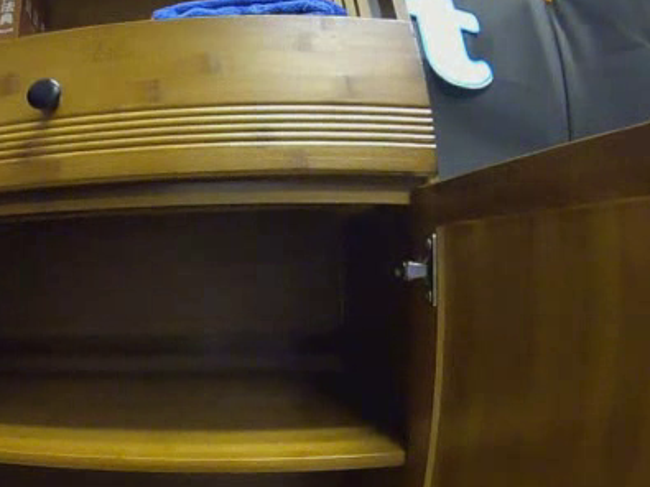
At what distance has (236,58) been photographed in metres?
0.37

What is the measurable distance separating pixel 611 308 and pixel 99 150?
0.33m

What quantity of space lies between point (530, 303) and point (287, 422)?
0.29 meters

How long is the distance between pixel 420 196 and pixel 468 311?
10.4 cm

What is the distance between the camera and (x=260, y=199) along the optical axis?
37.9 centimetres

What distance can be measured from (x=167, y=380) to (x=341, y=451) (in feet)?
1.02

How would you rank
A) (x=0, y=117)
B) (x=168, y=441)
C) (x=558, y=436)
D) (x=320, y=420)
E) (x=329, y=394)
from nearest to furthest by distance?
(x=558, y=436) < (x=0, y=117) < (x=168, y=441) < (x=320, y=420) < (x=329, y=394)

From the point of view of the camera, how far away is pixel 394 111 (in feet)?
1.27

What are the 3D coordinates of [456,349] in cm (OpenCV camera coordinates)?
(9.2, 7.8, 34.7)

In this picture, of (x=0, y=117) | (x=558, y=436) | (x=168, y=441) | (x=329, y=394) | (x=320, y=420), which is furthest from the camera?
(x=329, y=394)

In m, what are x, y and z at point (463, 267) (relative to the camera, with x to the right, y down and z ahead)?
(0.092, 0.015, 0.340)

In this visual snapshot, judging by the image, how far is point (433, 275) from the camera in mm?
368

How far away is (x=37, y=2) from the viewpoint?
0.65 meters

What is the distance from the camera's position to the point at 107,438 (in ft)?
1.28

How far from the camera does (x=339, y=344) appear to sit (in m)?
0.75

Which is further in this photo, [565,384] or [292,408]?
[292,408]

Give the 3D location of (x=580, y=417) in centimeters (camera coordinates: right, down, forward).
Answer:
(13.1, 8.7, 22.5)

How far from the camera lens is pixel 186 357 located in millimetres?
698

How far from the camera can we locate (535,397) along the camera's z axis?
26.2cm

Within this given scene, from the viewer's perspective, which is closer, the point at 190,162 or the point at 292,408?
the point at 190,162

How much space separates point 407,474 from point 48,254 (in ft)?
1.89

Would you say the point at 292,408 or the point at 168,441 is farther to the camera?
the point at 292,408

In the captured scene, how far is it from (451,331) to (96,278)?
522 millimetres
